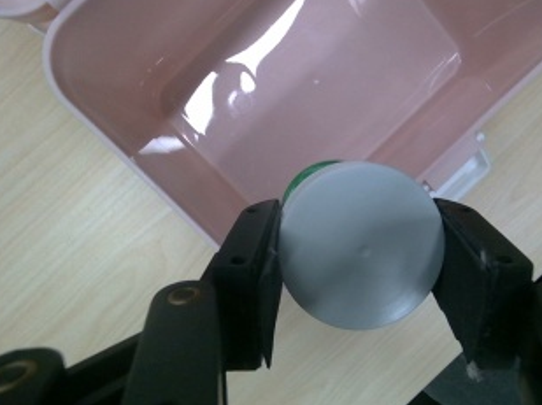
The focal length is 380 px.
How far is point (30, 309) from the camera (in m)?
0.291
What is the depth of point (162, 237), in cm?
29.5
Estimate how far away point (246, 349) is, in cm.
7.7
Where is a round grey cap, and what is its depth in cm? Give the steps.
Location: (360, 246)
Edge pixels: (362, 162), (362, 330)
Apparent size = 330 − 162 = 168 px
Actual size ≈ 4.1 cm
Distance from the camera = focal length × actual size / apparent size = 380 × 4.1 / 168 = 9.3 cm
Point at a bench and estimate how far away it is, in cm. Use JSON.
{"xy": [42, 241], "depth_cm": 28.5}
